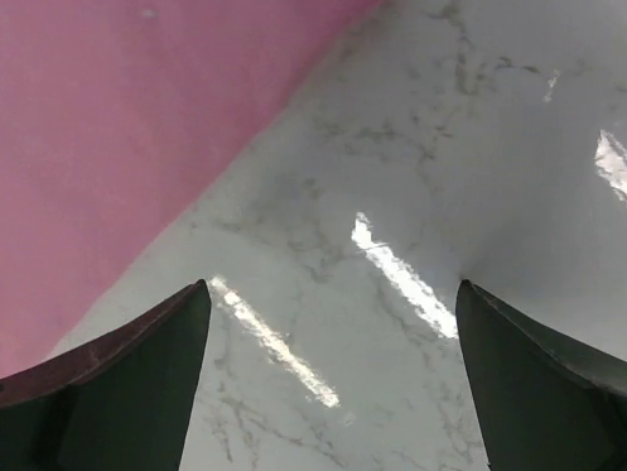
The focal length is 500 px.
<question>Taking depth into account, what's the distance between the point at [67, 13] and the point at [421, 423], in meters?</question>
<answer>0.183 m</answer>
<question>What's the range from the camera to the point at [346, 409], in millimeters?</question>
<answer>188 mm</answer>
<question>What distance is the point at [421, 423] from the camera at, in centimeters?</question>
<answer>17.9 cm</answer>
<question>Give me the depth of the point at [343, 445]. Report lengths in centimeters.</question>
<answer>19.6 cm</answer>
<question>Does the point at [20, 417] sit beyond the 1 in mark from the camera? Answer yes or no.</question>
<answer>Yes</answer>
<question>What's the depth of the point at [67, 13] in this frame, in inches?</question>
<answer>6.2 in</answer>
